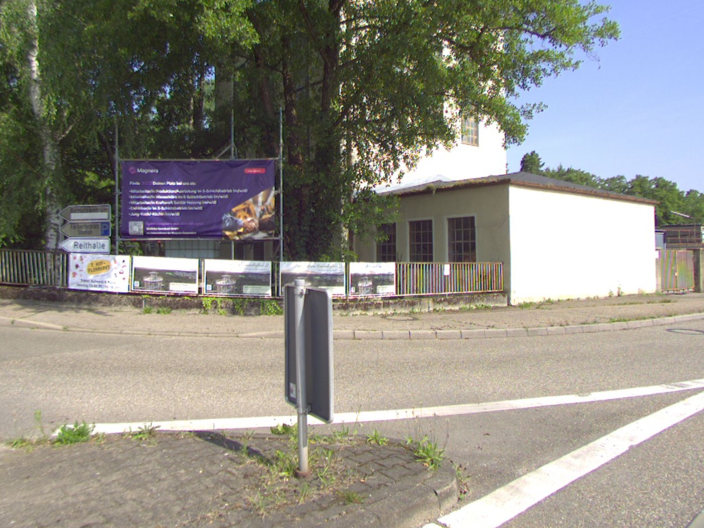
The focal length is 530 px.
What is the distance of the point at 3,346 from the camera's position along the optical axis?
696cm

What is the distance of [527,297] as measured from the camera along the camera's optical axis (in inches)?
612

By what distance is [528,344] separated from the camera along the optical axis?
29.8ft

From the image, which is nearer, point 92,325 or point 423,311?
point 92,325

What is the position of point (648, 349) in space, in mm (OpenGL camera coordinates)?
(4690, -1295, -9055)

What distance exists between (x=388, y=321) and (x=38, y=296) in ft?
24.7

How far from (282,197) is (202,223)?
1840 mm

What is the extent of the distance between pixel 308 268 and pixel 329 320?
1.44 meters

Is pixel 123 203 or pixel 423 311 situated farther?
pixel 423 311

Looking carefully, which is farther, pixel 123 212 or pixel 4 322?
pixel 123 212

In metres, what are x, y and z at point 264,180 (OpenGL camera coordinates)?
(-1.94, 1.77, -11.42)

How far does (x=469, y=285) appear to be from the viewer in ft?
53.1

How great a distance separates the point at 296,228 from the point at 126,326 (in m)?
5.13

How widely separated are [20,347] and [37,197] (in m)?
7.97

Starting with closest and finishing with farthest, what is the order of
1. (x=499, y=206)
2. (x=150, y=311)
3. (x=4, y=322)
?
(x=4, y=322) → (x=150, y=311) → (x=499, y=206)

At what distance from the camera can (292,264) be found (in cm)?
1114

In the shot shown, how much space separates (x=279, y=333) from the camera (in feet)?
29.4

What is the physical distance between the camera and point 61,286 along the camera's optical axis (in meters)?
12.3

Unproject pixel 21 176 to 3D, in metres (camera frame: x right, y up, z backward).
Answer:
(-7.59, 1.94, -11.33)

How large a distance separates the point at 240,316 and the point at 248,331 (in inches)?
62.0

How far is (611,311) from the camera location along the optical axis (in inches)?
537

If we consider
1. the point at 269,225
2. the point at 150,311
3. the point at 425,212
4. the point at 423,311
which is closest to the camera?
the point at 150,311

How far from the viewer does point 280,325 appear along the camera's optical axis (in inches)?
374
